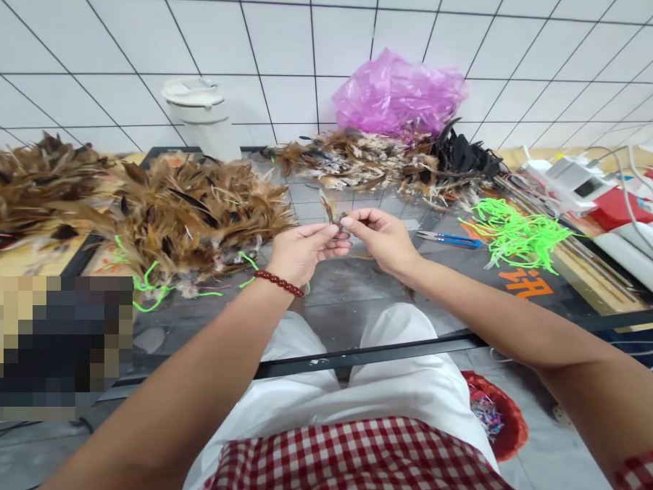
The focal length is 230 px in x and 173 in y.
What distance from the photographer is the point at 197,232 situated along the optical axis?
324 millimetres

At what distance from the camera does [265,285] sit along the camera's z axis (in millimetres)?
252

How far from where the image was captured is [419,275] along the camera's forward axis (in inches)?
9.91

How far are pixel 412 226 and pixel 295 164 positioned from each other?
2.234 feet

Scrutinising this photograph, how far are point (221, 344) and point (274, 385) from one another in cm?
31.6

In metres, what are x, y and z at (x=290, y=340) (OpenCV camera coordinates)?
(-0.086, 0.314, 0.569)

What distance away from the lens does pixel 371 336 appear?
57.5cm

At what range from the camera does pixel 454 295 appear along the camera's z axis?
24.0 cm

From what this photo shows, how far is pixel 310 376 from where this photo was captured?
449mm

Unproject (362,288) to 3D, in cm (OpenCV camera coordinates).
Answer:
(18.3, 28.6, 110.8)

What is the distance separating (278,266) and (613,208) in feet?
2.116

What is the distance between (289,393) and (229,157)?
609 mm

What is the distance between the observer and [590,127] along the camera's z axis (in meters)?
0.557

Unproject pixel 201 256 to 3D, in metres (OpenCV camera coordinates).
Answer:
(-0.154, 0.020, 0.302)

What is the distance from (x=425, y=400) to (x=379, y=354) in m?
0.222

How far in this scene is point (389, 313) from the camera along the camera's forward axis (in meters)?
0.578

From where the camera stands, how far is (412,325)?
509 millimetres
